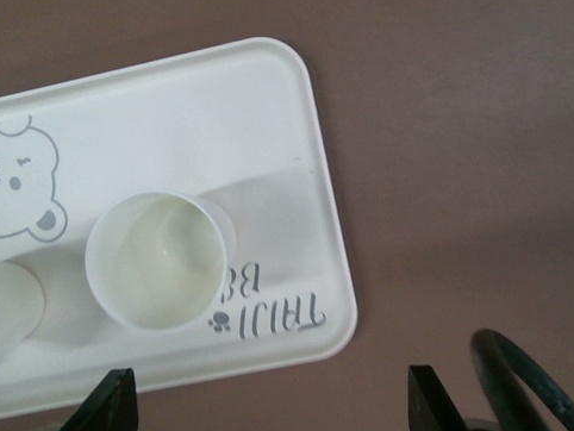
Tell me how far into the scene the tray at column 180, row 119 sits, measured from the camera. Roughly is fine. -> 13 in
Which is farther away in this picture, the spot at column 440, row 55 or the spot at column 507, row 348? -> the spot at column 440, row 55
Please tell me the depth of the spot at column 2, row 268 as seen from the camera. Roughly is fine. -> 13 in
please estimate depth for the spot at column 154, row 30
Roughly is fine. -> 12 in
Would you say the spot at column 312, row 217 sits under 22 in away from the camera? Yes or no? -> yes
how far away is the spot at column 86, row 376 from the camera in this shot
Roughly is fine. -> 14 in
